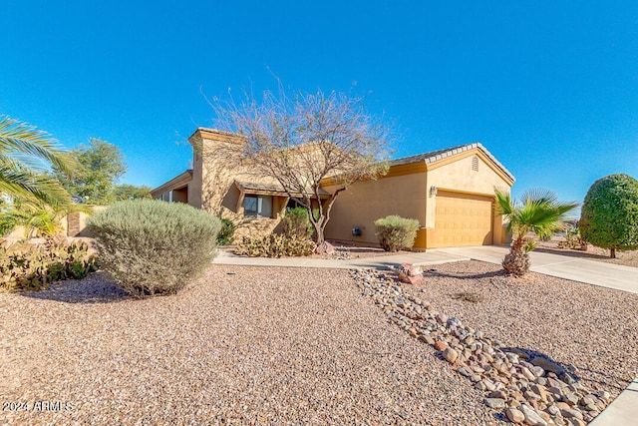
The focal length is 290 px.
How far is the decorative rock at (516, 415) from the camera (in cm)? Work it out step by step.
Edge pixels: (505, 410), (524, 420)
True size: about 19.8 cm
Apparent size = sqrt((524 - 505)^2 + (420 - 410)^2) = 21 px
Distance = focal length * true size / apparent size = 290 * 19.8 / 21 = 273.4 cm
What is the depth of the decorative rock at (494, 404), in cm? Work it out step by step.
Edge pixels: (484, 403), (505, 404)
True size: about 20.3 cm
Apparent size = sqrt((505 - 484)^2 + (404 - 403)^2) = 21 px
Distance = focal length * true size / apparent size = 290 * 20.3 / 21 = 280.3 cm
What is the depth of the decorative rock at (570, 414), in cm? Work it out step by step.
Edge pixels: (560, 412), (582, 415)
True size: about 20.7 cm
Apparent size = sqrt((582 - 560)^2 + (415 - 412)^2) = 22 px
Distance = focal length * true size / apparent size = 290 * 20.7 / 22 = 272.9 cm
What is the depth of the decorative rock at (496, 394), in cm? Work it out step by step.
Edge pixels: (488, 394), (506, 397)
True size: about 18.9 cm
Apparent size = sqrt((506 - 488)^2 + (397 - 394)^2) = 18 px
Distance = focal length * true size / apparent size = 290 * 18.9 / 18 = 304.5 cm
